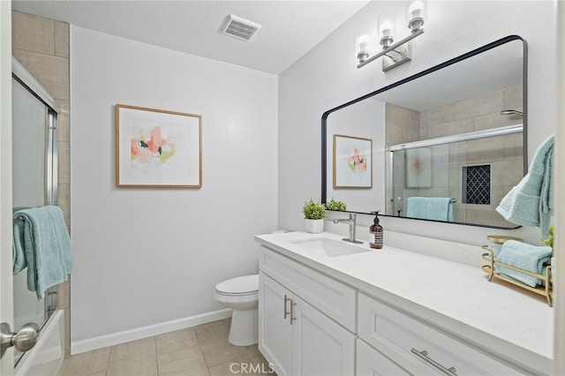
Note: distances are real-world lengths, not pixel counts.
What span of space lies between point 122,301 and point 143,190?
0.87 meters

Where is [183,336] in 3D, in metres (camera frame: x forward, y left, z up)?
(2.19, 0.79, -1.18)

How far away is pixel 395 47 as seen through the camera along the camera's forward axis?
1444 millimetres

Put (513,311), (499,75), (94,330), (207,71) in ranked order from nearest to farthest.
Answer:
(513,311), (499,75), (94,330), (207,71)

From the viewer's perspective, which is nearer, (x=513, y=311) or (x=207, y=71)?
(x=513, y=311)

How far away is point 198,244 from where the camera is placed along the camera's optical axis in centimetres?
240

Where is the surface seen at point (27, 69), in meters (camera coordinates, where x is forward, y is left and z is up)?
(1.85, 1.72, 0.80)

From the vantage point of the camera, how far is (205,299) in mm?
2418

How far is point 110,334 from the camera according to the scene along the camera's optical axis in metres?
2.08

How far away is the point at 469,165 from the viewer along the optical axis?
4.09 feet

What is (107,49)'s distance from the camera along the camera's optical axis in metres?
2.07

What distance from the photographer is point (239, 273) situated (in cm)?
257

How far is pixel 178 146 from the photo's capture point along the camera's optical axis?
230 centimetres

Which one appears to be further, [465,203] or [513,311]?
[465,203]

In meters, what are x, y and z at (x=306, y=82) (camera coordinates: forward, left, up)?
(2.36, -0.21, 0.90)

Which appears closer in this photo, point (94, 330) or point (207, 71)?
point (94, 330)

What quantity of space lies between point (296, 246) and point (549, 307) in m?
1.03

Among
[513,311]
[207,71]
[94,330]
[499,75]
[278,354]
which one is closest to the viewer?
[513,311]

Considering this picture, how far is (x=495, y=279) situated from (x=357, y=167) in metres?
1.05

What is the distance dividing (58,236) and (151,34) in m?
1.56

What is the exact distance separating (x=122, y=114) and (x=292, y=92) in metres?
1.43

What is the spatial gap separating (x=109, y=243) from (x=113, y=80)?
1.24 m

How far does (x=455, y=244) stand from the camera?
1.24 meters
